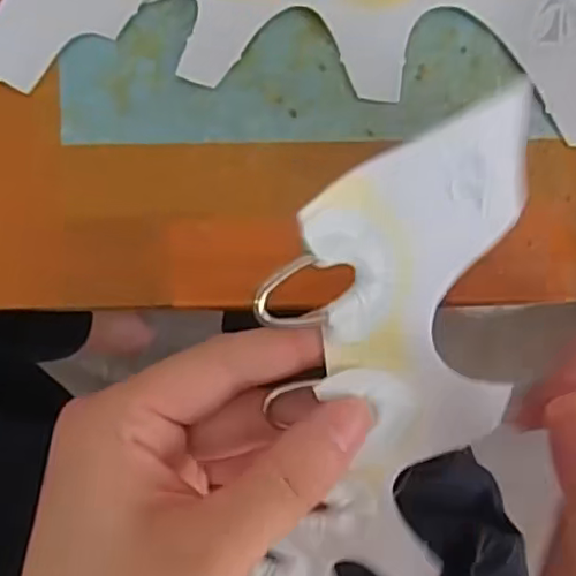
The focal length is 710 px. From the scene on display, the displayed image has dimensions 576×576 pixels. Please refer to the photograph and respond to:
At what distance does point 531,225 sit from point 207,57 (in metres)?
0.121

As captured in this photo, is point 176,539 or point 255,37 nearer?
point 176,539

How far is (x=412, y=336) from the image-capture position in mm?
193

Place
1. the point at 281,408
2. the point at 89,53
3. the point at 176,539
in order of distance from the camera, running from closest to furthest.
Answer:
1. the point at 176,539
2. the point at 281,408
3. the point at 89,53

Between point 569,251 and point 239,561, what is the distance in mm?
148

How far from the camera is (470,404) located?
20.2cm

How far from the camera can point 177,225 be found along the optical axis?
0.233m

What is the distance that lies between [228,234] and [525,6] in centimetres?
12.5

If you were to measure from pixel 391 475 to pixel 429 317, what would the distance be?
0.048 m

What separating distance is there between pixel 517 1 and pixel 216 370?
161 millimetres

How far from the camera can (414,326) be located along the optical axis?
0.193m

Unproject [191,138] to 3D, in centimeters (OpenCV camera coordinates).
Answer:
(-3.2, -4.9, 23.6)

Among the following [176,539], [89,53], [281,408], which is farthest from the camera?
[89,53]

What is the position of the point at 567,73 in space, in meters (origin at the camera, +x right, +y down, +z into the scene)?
(0.093, -0.072, 0.241)

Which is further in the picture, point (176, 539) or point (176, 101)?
point (176, 101)

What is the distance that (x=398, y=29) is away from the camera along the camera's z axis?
238 millimetres

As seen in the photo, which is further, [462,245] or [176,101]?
[176,101]

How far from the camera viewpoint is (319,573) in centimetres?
22.8

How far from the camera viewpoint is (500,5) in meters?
0.241

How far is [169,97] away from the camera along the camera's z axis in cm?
23.4

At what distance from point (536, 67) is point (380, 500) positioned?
0.497 ft

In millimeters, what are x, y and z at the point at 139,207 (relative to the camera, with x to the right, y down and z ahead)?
(-48, -26, 233)

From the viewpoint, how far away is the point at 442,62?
0.794 ft
